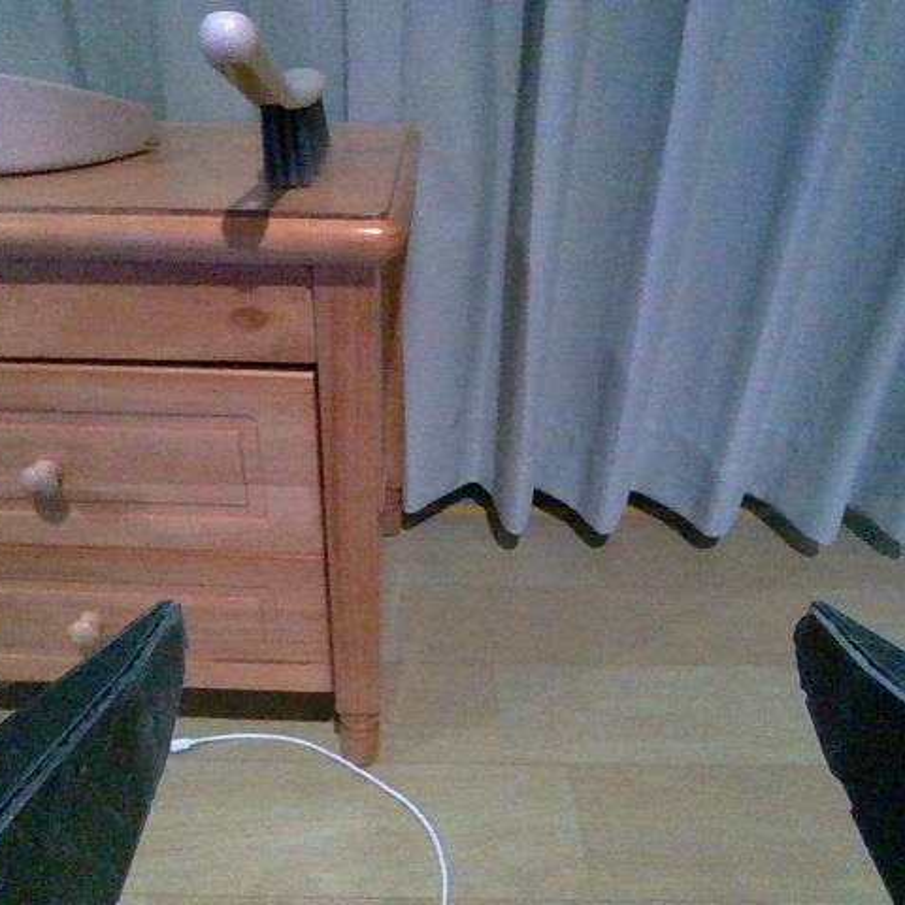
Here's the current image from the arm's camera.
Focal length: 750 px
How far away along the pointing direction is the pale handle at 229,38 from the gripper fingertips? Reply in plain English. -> 31.9 cm.
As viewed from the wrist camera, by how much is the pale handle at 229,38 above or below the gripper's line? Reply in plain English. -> Jog 6.6 cm up.
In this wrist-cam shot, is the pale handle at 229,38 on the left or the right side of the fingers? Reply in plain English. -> That's left.
